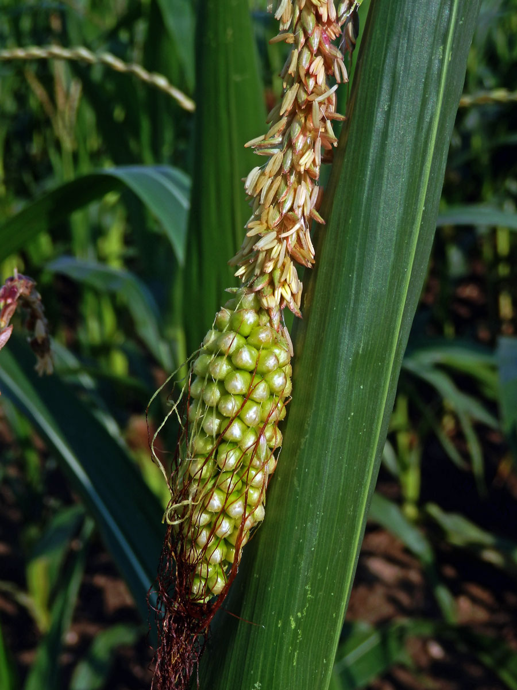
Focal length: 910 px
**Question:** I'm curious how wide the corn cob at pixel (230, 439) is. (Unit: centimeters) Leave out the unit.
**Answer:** 2.4

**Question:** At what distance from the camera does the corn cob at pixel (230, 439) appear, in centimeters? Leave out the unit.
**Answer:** 24.8

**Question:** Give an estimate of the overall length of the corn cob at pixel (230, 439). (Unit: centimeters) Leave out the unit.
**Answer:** 8.5

